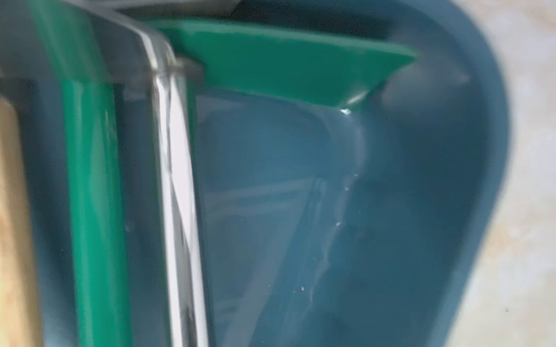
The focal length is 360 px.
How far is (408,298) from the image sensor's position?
0.156 m

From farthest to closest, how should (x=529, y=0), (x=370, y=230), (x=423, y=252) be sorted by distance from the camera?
1. (x=529, y=0)
2. (x=370, y=230)
3. (x=423, y=252)

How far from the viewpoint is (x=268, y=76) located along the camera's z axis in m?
0.159

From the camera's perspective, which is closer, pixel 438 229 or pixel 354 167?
pixel 438 229

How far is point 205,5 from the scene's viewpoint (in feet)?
0.432

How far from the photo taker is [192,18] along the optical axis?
0.444 ft

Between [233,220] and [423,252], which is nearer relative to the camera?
[423,252]

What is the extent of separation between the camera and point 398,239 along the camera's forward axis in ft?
0.555

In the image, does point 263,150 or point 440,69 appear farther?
point 263,150

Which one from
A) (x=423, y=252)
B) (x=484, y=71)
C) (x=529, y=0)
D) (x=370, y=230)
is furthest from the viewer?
(x=529, y=0)

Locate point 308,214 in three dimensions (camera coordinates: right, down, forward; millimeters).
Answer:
(14, 21, 201)

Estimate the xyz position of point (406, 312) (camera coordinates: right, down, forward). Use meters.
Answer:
(0.049, 0.052, 0.155)

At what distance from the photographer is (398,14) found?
0.136 meters

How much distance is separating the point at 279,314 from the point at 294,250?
0.114ft

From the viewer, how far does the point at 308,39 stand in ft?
0.436

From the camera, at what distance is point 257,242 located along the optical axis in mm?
195

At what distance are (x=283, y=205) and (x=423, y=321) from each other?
8.0cm

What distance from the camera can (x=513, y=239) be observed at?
0.241m

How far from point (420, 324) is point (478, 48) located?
0.091 metres

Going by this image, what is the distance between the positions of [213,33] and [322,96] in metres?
0.070

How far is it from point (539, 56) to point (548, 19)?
0.70 inches

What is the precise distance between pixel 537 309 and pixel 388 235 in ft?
0.448

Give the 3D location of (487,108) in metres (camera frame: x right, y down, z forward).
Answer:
(0.065, -0.019, 0.138)
